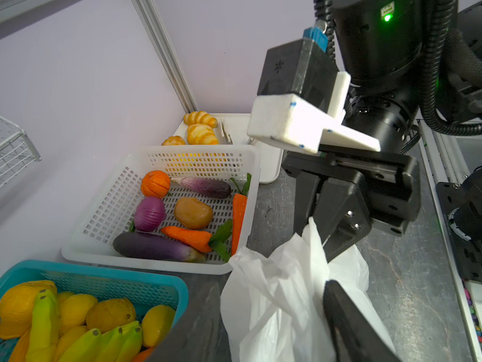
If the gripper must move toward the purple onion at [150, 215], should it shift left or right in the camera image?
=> left
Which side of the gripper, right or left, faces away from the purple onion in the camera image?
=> right
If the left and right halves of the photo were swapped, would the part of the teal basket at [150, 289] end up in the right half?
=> yes
